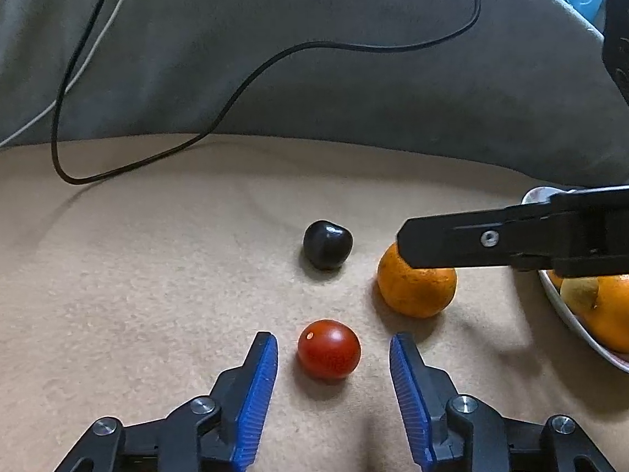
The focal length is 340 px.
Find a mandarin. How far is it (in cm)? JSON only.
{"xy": [415, 286], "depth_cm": 15.0}
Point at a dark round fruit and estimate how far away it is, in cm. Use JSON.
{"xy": [327, 244], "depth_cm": 16.4}
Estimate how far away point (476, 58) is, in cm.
21.4
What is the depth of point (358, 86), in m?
0.223
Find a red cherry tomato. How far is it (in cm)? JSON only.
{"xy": [328, 349], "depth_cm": 12.6}
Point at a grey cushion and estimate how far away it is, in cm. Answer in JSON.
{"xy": [285, 25], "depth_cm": 17.6}
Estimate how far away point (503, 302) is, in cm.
19.4
